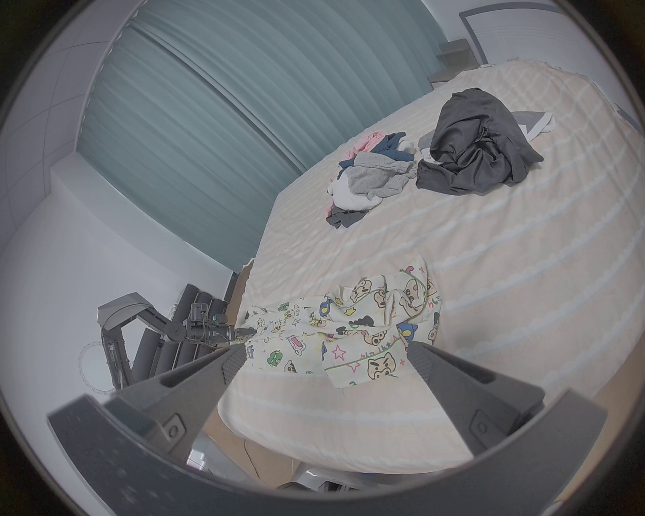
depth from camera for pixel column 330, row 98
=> 40.2 in
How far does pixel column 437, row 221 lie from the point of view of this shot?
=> 12.9 in
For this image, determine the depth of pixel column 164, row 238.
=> 62.6 in
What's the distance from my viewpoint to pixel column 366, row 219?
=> 19.0 in
